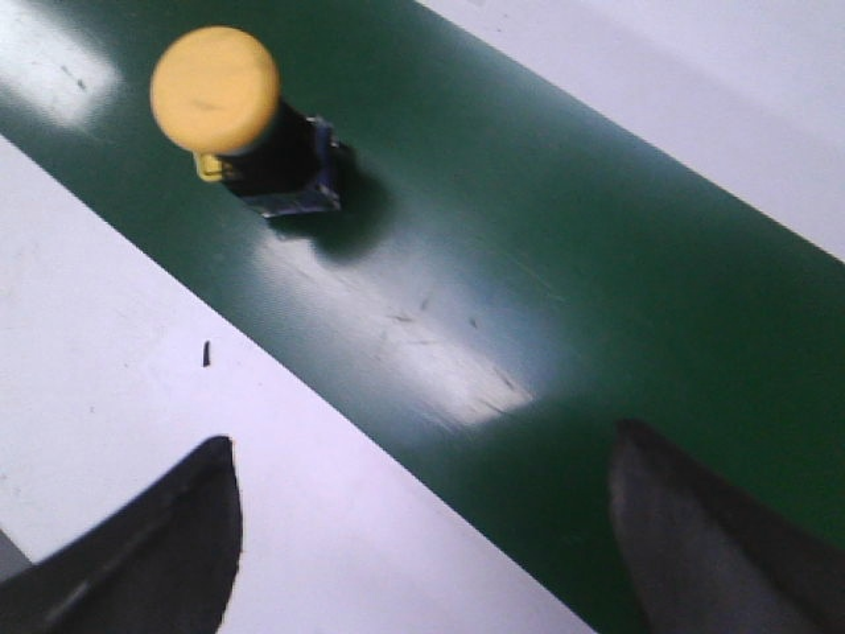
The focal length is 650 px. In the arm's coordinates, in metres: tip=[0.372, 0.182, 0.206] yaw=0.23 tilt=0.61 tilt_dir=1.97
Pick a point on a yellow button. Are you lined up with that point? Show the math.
Yellow button: pixel (215, 86)
Spot straight below the gripper: (472, 471)
Offset right in the image ~ -0.058 m
Offset up in the image ~ 0.100 m
Image right, in the arm's axes = (cos(yaw), sin(yaw)) = (cos(0.23), sin(0.23)) = (0.974, 0.228)
Image up, in the arm's axes = (-sin(yaw), cos(yaw)) = (-0.228, 0.974)
Move = offset right * image right + offset up * image up = -0.058 * (0.974, 0.228) + 0.100 * (-0.228, 0.974) = (-0.079, 0.084) m
New position = tip + move = (0.372, 0.182) + (-0.079, 0.084) = (0.293, 0.266) m
Distance to move = sqrt((-0.079)**2 + 0.084**2) = 0.115 m
Lined up (within 0.02 m)? 0.115 >= 0.02, so no
